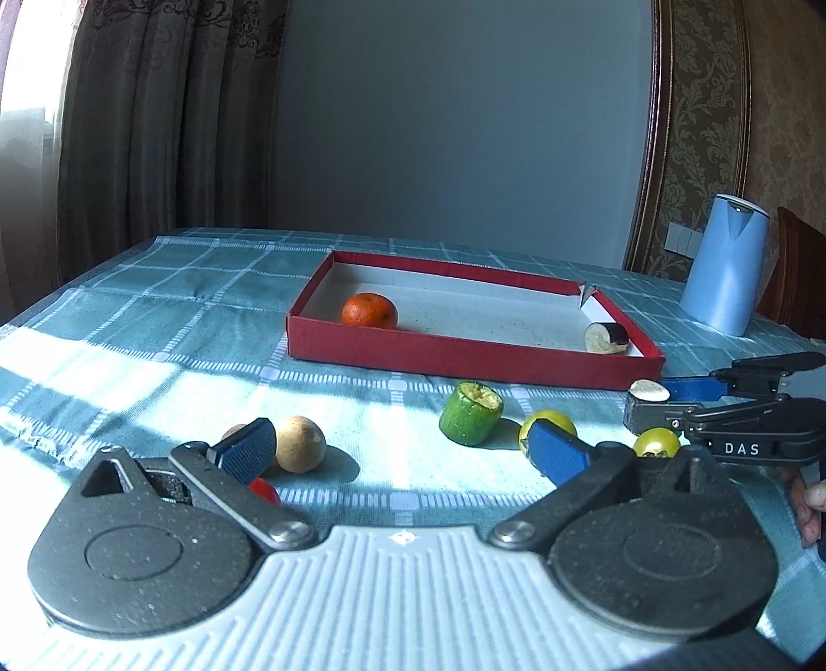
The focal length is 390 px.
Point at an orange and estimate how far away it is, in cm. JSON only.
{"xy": [362, 308], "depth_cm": 29.5}
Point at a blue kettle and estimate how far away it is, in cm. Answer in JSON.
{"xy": [724, 278], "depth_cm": 47.4}
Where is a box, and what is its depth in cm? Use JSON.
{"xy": [469, 322], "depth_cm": 37.1}
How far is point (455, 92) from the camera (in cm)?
104.2
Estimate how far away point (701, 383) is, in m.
0.229
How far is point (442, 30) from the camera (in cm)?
96.1
